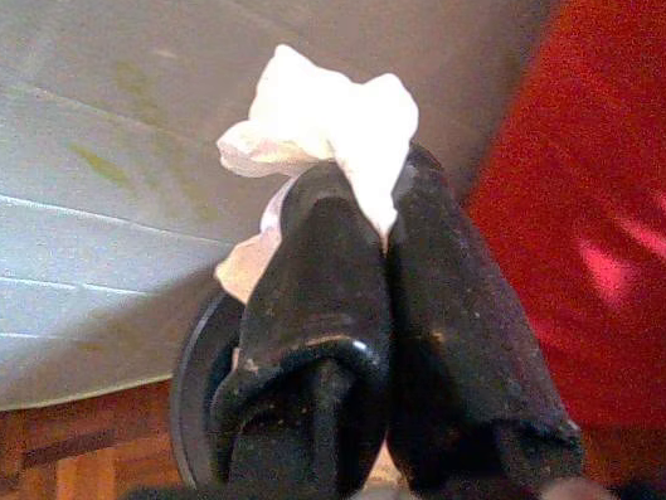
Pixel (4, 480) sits 66.6 centimetres from the camera.
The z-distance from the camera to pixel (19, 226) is 38.2 centimetres.
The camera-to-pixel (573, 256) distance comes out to 34.4 centimetres.
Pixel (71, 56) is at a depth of 27.0 centimetres.
